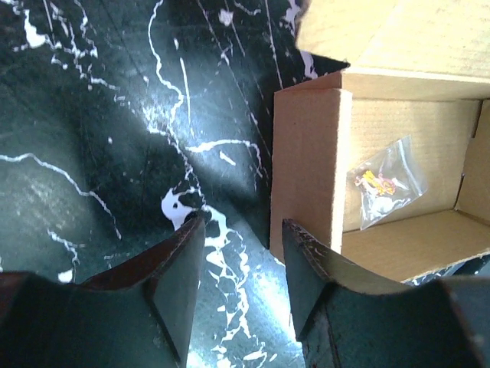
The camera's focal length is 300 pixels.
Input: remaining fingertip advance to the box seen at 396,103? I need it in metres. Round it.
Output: 0.08m
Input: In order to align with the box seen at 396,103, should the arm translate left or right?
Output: right
